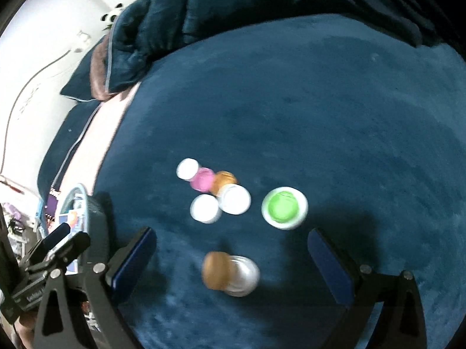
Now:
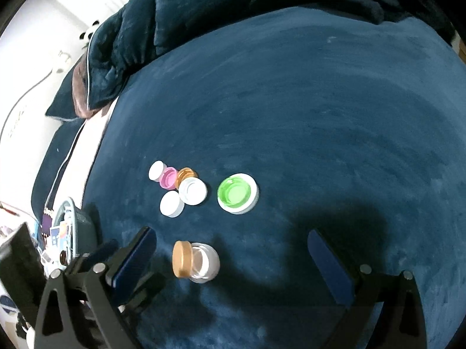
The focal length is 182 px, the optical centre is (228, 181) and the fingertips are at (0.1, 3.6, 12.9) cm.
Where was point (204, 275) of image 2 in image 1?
[242, 289]
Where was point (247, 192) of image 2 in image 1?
[296, 208]
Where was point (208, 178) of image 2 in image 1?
[250, 186]
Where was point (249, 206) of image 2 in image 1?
[297, 222]
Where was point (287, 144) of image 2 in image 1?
[336, 162]
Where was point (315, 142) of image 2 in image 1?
[361, 165]
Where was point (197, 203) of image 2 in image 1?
[238, 212]
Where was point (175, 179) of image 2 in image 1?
[210, 181]
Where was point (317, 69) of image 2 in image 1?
[363, 88]
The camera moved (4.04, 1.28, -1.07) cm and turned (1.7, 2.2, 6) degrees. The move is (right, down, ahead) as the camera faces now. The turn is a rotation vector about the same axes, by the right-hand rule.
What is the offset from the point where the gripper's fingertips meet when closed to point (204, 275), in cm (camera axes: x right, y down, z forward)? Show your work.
In image 1: (242, 289)
Lens distortion: too large to triangulate
Estimated depth ≈ 15.4 cm
Right of the camera ≈ -2.3 cm
Down from the camera ≈ 8.9 cm
From the fingertips = (right, down, depth) - fingertips = (-2.3, 8.9, 15.4) - (0.1, 3.6, 12.9) = (-2.4, 5.3, 2.5) cm
Would closing now pinch that exact spot? no
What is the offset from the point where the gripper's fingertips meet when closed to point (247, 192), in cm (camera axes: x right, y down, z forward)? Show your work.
In image 1: (296, 208)
Lens distortion: too large to triangulate
Estimated depth ≈ 16.7 cm
Right of the camera = (x - centre x) × depth / focal length = (247 - 228) × 16.7 / 182 = 1.7 cm
Down from the camera = (y - centre y) × depth / focal length = (192 - 181) × 16.7 / 182 = 1.0 cm
From the fingertips = (right, down, depth) - fingertips = (1.7, 1.0, 16.7) - (0.1, 3.6, 12.9) = (1.6, -2.6, 3.8) cm
Would closing now pinch that exact spot? no
